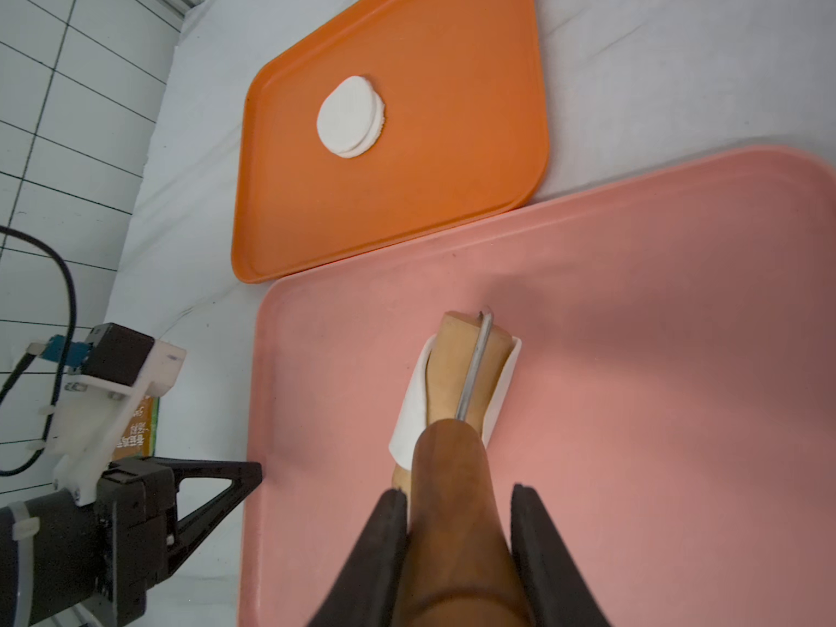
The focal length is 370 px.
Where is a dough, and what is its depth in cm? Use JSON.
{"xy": [352, 112], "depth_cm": 29.9}
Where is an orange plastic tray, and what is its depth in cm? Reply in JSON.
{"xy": [439, 35], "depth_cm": 28.3}
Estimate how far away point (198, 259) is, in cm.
39.4
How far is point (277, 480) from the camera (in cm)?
28.0
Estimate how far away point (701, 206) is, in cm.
18.1
